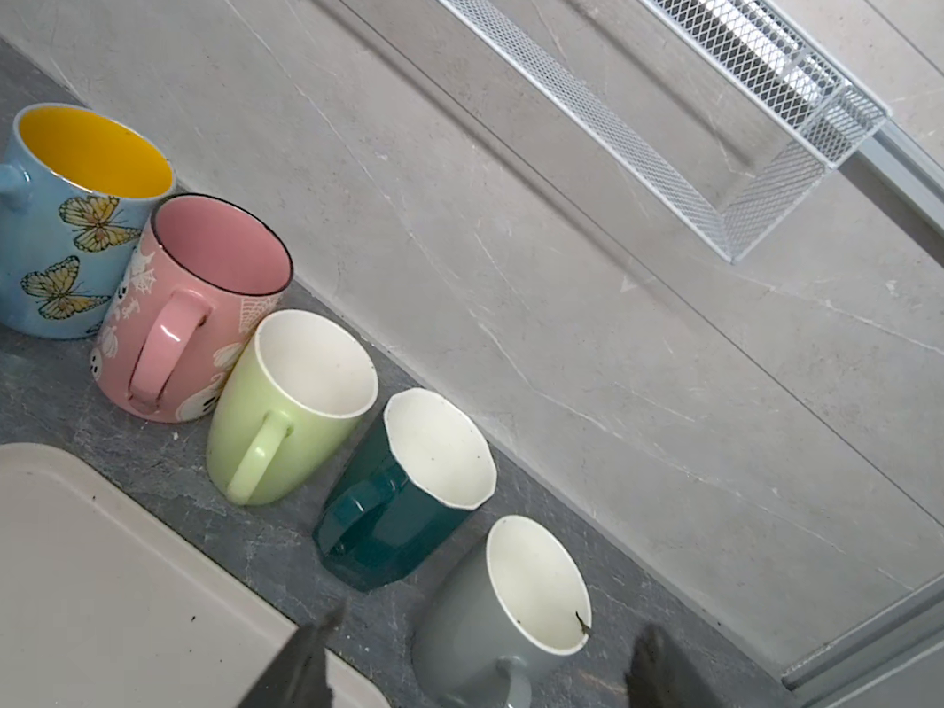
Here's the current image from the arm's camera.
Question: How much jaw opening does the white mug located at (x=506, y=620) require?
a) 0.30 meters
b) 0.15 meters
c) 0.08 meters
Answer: c) 0.08 meters

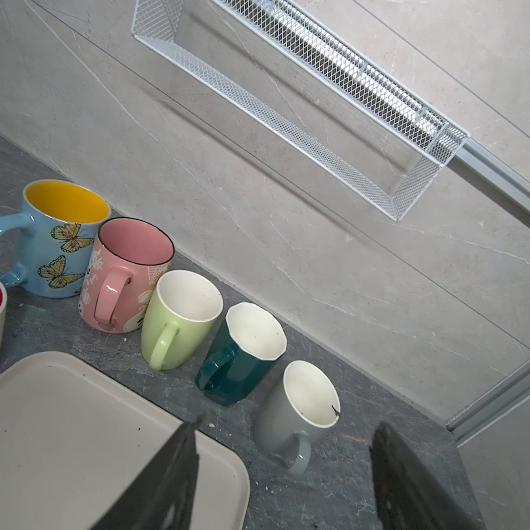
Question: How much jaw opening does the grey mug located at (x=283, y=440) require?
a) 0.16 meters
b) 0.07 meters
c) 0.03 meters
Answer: b) 0.07 meters

